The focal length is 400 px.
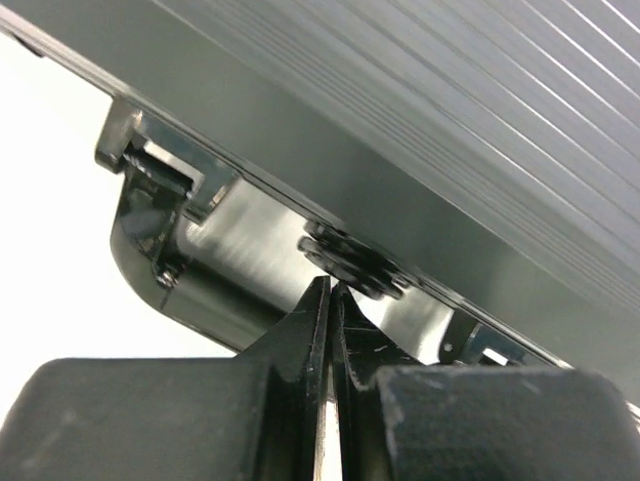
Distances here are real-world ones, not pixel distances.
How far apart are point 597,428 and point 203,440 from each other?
0.030 meters

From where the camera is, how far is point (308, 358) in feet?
0.263

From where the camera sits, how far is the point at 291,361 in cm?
7.5

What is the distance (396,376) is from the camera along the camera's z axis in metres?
0.034

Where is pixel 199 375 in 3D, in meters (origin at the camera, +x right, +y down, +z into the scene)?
(-0.010, 0.011, 0.034)

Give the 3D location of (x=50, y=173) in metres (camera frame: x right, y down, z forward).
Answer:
(-0.107, -0.026, 0.159)

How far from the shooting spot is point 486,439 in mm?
30

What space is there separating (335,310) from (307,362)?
3.8cm

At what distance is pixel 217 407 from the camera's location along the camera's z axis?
0.106 feet

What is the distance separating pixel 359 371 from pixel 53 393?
47mm

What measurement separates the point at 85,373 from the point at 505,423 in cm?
3.5

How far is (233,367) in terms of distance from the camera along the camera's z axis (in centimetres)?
3.6

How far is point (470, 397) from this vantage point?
3.2 centimetres

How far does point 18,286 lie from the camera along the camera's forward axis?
0.147 metres

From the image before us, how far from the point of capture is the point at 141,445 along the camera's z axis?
0.030 m

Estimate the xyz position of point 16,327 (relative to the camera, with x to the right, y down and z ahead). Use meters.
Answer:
(-0.112, 0.032, 0.148)
